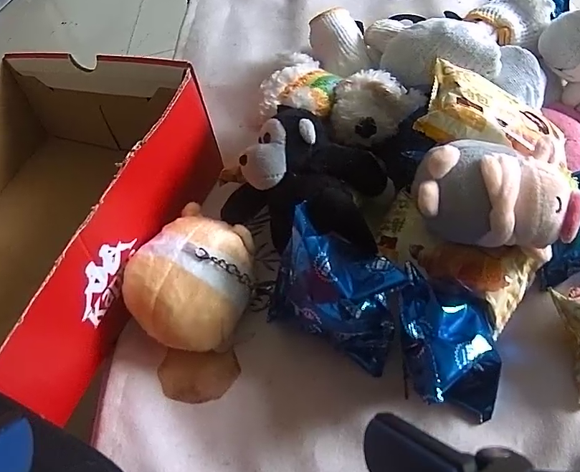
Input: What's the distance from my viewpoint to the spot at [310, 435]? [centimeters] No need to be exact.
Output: 32 cm.
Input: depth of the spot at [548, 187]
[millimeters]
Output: 278 mm.
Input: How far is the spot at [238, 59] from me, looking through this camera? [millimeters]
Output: 514 mm.
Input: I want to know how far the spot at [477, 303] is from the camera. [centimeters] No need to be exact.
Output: 31 cm.
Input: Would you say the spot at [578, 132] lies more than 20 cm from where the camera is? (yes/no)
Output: Yes.
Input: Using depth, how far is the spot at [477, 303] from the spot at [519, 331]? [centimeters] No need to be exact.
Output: 6 cm.
